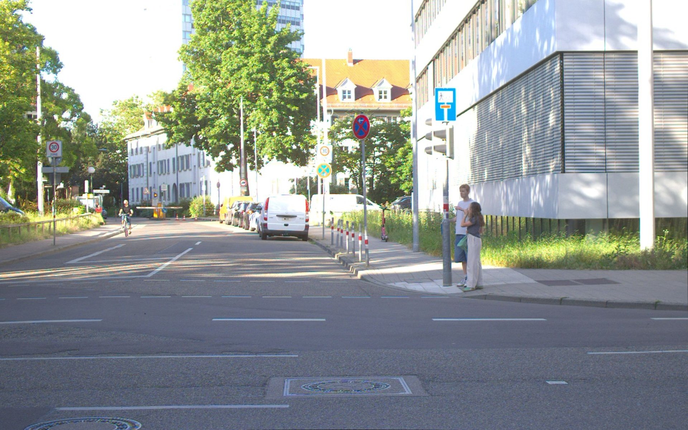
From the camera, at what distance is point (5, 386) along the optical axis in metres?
10.4

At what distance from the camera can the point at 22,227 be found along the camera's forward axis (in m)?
46.1

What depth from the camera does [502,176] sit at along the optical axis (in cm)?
4420

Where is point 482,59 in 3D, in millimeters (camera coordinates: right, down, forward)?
(5738, -6107, 49957)

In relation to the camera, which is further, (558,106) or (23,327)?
(558,106)

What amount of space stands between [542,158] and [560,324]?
20167 millimetres

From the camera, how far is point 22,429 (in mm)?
8373

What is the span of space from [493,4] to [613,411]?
38.7m

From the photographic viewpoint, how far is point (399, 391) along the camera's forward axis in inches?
394

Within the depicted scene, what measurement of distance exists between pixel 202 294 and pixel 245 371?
32.6 feet

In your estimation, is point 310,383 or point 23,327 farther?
point 23,327

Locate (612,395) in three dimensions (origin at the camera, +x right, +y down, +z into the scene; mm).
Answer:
(2109, 1427, 9562)

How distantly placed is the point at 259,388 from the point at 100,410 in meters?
1.55

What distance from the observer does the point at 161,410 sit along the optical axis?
29.5ft

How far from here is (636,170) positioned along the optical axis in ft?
103

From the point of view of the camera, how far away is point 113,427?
851 centimetres

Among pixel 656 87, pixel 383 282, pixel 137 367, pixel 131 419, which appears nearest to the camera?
pixel 131 419

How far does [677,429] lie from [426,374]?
3.17 meters

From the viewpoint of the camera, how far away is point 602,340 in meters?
13.8

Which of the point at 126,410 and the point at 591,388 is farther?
the point at 591,388

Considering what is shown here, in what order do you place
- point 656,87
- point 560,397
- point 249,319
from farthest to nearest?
point 656,87 > point 249,319 > point 560,397

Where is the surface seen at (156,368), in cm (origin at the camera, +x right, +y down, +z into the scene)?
(-174, 147, 1149)

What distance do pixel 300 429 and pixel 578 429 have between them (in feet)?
6.05
